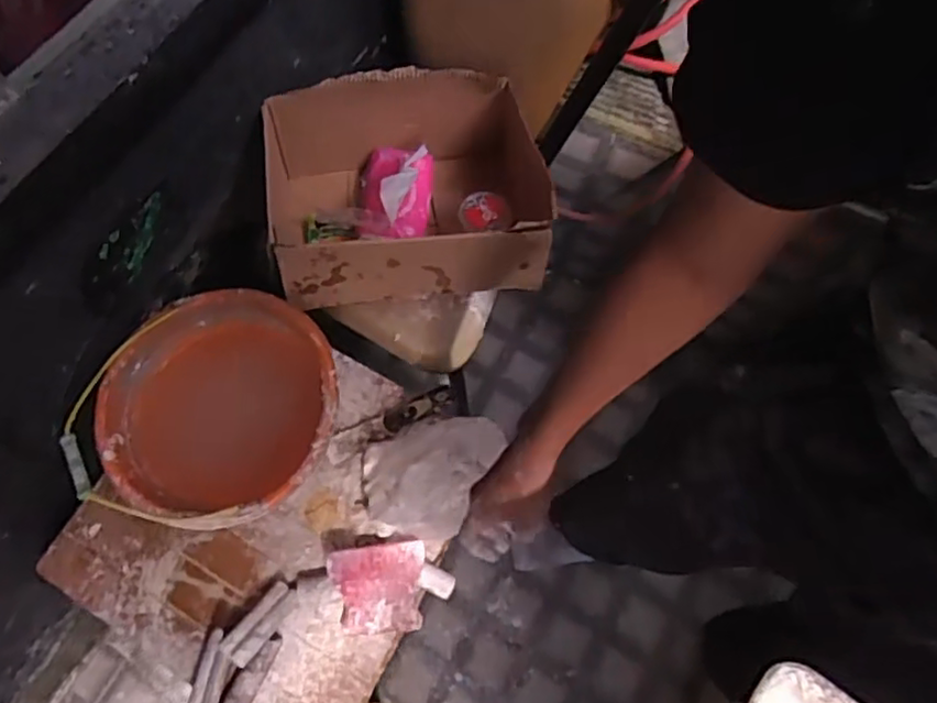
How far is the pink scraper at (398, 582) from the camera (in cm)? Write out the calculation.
Edges: (328, 580), (454, 580)
True size ≈ 15.5 cm
Apparent size = 454 − 328 = 126 px
Focal length ≈ 700 px
Depth = focal length × true size / apparent size = 700 × 15.5 / 126 = 86.1 cm
